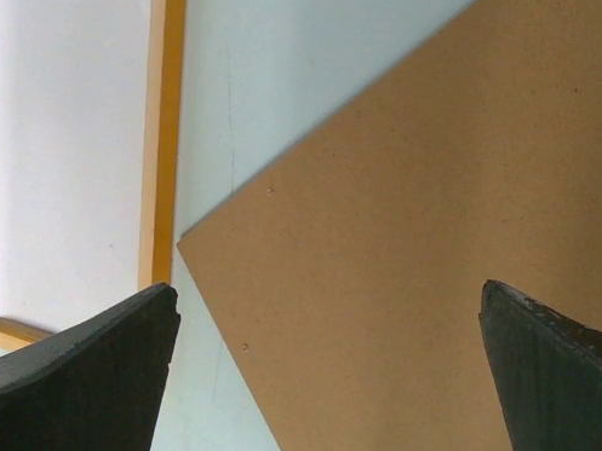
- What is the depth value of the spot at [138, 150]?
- About 41.1 centimeters
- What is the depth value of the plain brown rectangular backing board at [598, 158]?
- About 25.5 centimeters
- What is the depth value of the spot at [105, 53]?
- About 42.4 centimeters
